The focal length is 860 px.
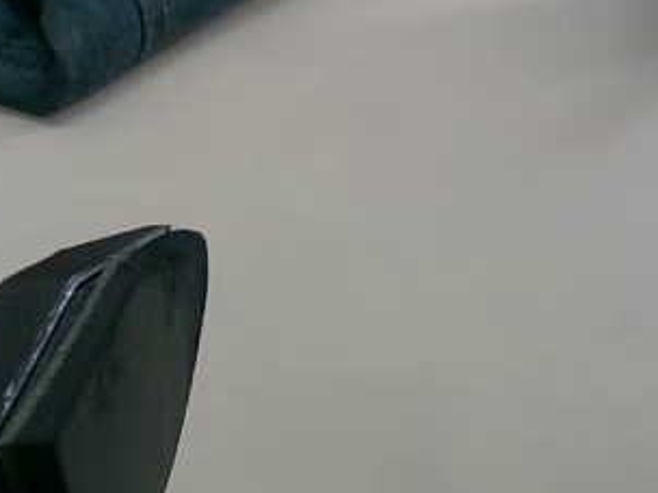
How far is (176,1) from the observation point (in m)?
0.282

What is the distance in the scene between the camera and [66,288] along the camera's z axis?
0.074 m

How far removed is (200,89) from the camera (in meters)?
0.271

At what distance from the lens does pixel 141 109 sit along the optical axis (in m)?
0.261

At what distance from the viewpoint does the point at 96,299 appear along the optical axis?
73mm

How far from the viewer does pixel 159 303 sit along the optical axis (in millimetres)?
82

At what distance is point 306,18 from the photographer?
0.308 meters

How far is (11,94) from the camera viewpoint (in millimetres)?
255

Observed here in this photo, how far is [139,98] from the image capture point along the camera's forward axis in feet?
0.867
